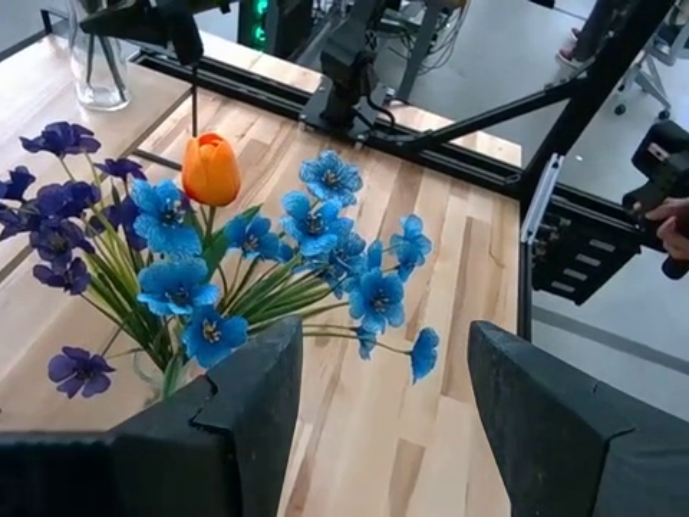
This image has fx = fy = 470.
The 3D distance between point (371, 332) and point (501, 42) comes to 3594 mm.
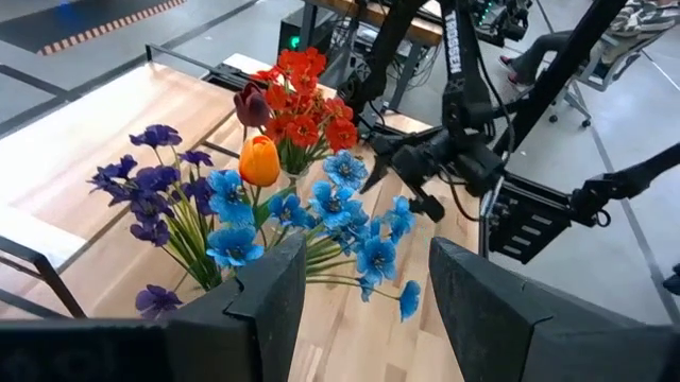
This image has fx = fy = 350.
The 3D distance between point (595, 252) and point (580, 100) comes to 2231 mm.
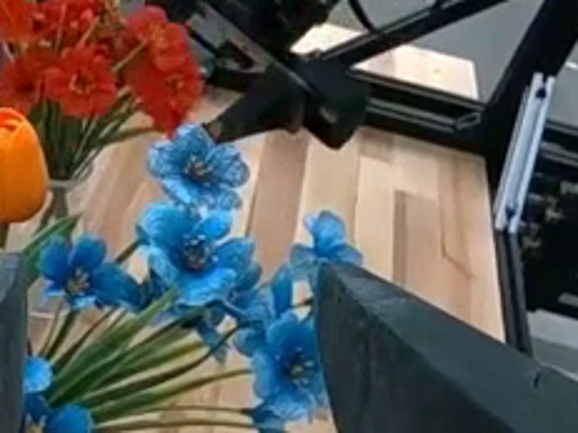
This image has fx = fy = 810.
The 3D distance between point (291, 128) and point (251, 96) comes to 38 mm.
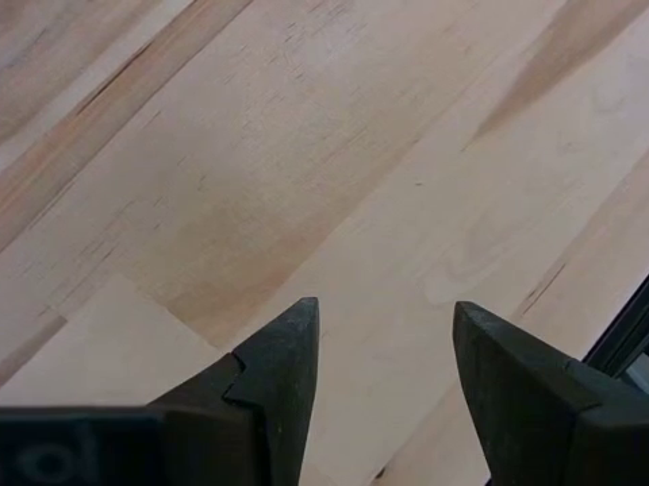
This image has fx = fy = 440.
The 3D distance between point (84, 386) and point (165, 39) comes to 116 mm.
